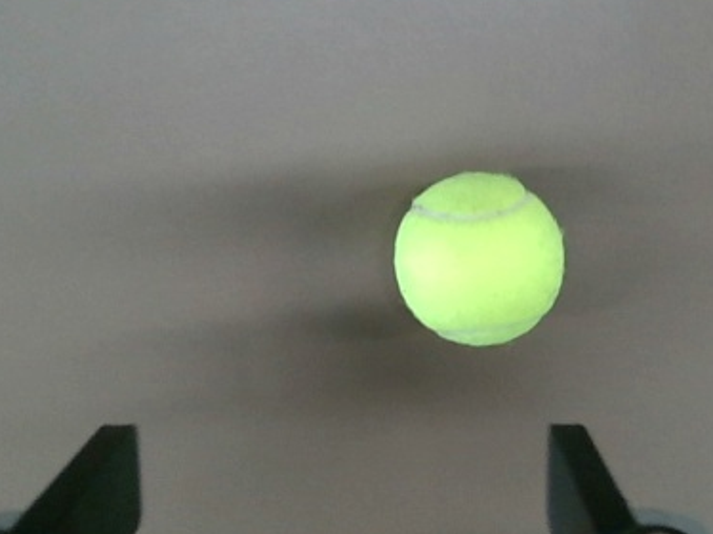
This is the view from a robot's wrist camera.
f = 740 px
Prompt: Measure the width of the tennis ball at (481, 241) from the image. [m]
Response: 0.062 m

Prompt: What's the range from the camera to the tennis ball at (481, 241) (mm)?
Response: 266 mm

